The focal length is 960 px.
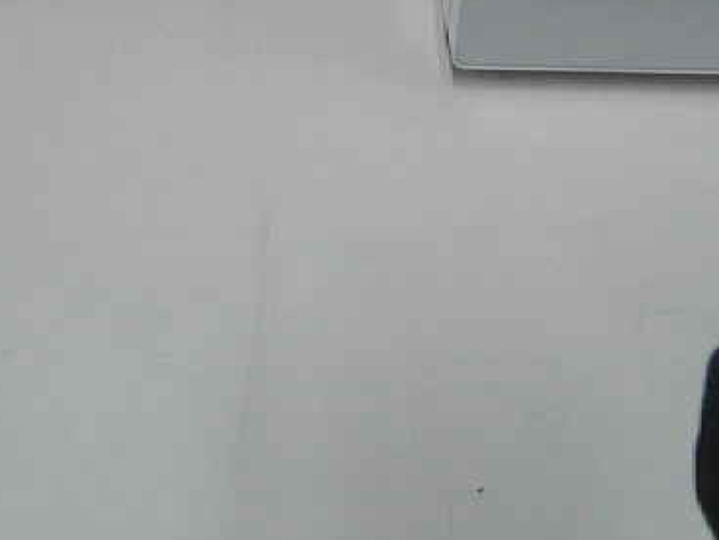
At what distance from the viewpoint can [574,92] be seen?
0.545m

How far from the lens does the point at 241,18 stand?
582 mm

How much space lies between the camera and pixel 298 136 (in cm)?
52.0

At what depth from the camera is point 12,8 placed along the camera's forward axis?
23.03 inches

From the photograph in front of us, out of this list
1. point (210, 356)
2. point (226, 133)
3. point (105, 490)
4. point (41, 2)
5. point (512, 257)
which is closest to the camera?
point (105, 490)

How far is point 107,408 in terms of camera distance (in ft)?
1.375

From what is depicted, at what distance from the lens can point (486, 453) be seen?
411 millimetres

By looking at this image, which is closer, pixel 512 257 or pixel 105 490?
pixel 105 490

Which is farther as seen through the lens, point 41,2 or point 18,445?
point 41,2

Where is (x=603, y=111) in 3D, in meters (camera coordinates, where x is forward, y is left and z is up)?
(0.535, -0.136, 0.088)

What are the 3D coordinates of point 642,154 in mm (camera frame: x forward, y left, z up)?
(515, -151, 62)

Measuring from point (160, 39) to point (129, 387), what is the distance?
23.9 centimetres

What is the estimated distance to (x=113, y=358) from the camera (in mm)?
434

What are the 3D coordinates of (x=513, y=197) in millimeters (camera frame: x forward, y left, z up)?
(496, -80, 38)

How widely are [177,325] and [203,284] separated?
0.025 meters

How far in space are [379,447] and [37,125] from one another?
0.267 m

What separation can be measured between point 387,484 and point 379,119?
21.4cm

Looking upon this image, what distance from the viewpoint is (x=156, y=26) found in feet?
1.894

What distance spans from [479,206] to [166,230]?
160 mm

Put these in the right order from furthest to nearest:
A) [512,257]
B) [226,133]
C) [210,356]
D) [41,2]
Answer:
[41,2], [226,133], [512,257], [210,356]

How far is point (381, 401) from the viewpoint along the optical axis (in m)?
0.425

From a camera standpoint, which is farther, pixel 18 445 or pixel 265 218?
pixel 265 218

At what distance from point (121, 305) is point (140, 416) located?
60 mm
